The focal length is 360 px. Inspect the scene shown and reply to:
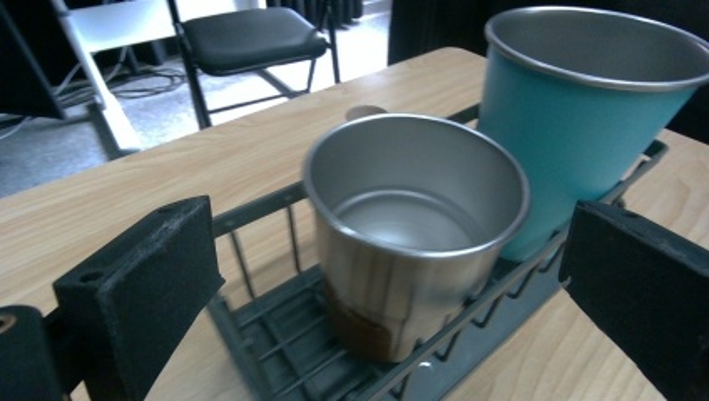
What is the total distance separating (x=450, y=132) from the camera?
0.155 meters

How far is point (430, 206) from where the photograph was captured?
170mm

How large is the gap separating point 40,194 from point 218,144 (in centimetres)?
14.9

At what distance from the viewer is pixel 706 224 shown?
0.291 metres

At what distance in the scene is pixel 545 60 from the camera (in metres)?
0.184

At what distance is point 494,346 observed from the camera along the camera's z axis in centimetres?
20.0

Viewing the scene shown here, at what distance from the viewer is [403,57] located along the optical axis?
1.505 metres

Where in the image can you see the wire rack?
(276, 335)

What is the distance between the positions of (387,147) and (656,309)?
113 millimetres

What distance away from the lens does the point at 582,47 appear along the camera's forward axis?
17.7cm

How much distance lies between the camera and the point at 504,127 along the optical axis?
160 millimetres

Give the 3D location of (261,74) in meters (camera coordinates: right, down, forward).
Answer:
(-0.437, -0.604, 1.735)

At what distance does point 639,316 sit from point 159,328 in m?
0.092

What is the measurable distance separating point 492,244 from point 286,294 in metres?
0.123

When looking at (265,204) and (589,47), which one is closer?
(265,204)

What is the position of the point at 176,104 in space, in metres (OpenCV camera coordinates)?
(-0.762, -0.413, 1.556)

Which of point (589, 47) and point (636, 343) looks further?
point (589, 47)

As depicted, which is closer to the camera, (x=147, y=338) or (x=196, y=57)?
(x=147, y=338)
